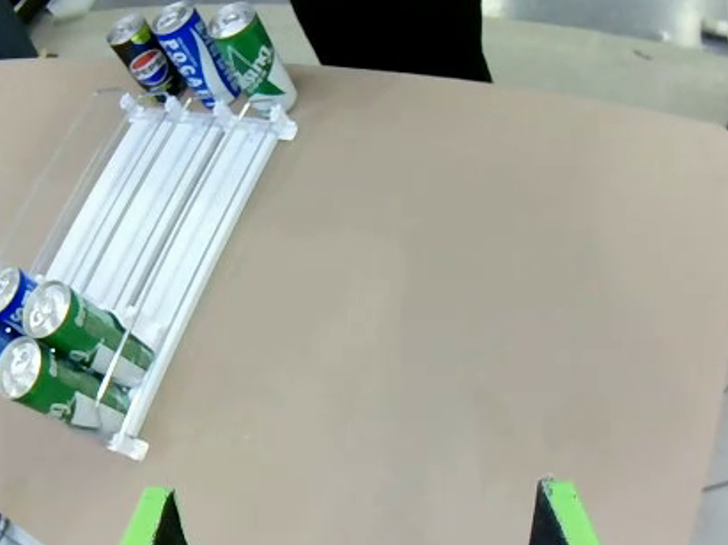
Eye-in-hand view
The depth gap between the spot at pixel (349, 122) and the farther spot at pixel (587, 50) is 1.10 m.
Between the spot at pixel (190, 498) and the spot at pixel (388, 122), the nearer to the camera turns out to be the spot at pixel (190, 498).
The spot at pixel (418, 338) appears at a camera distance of 0.54 m.
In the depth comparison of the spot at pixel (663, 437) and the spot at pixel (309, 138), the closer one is the spot at pixel (663, 437).
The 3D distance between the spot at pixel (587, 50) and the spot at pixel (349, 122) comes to 1.39 m.
